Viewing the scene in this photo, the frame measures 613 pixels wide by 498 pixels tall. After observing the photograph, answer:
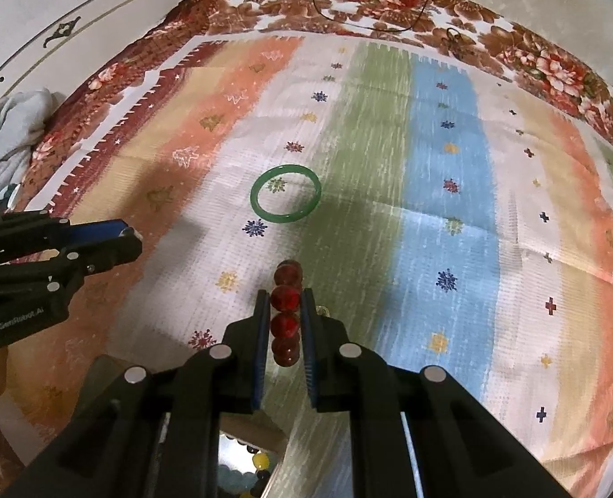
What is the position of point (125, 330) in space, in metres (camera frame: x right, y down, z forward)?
(-0.170, 0.080, 0.213)

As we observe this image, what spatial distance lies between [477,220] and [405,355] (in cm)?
16.5

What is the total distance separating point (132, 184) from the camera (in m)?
0.30

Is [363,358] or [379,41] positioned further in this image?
[379,41]

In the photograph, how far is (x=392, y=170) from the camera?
0.29m

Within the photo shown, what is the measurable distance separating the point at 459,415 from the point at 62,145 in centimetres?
64.2

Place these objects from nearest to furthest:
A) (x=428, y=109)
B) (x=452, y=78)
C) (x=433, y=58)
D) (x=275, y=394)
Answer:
(x=275, y=394) < (x=428, y=109) < (x=452, y=78) < (x=433, y=58)

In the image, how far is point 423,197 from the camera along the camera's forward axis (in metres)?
0.27

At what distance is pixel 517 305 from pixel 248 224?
0.942 feet

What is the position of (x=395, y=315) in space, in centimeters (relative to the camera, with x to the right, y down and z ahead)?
(7.6, 5.6, 22.2)

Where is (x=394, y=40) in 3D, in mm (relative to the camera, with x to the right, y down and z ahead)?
(202, -446, 450)

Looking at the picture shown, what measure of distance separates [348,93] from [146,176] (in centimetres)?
31.1

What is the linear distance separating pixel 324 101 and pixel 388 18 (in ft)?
1.48

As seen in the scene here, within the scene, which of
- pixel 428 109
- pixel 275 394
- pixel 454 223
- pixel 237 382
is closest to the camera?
pixel 237 382

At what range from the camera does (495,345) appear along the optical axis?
0.652ft

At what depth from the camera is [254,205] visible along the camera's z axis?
0.907ft

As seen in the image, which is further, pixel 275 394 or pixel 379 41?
pixel 379 41

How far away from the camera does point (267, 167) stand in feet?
0.98

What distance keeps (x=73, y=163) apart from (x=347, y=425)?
1.740 ft

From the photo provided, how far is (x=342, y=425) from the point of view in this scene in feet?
0.60

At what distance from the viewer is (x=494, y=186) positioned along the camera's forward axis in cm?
27.5

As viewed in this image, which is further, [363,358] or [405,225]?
[405,225]

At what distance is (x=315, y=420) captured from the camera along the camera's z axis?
18.6cm
